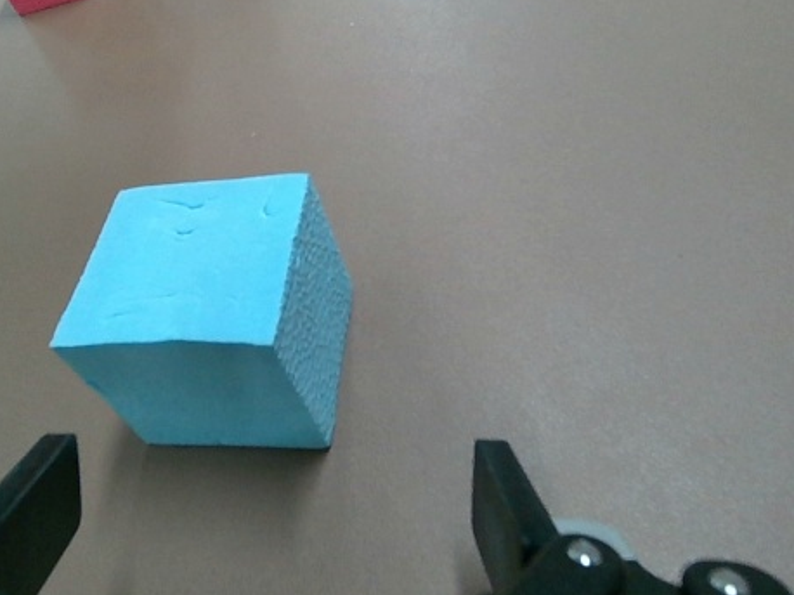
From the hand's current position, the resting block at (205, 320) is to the left.
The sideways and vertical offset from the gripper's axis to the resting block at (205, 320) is 0.020 m left and 0.031 m up.
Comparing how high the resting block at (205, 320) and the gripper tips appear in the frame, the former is higher.
